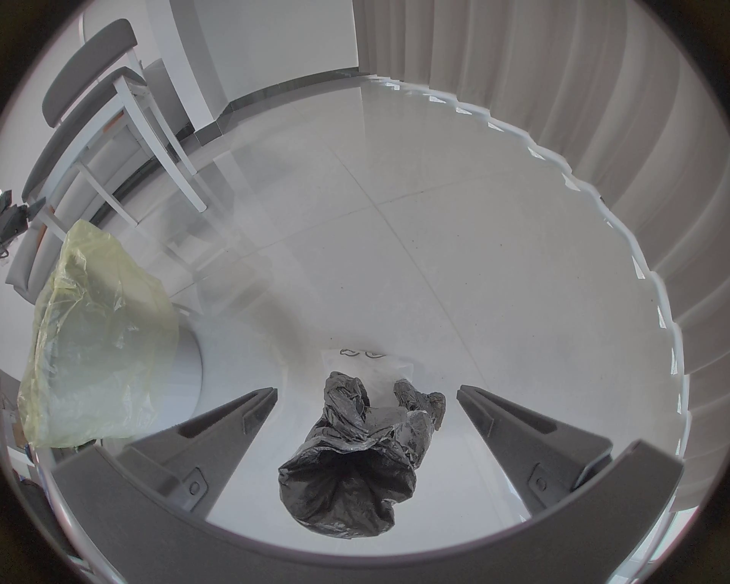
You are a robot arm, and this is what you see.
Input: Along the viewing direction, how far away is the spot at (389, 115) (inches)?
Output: 24.1 in
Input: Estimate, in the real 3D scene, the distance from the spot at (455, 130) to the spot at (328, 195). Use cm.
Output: 54.9 cm
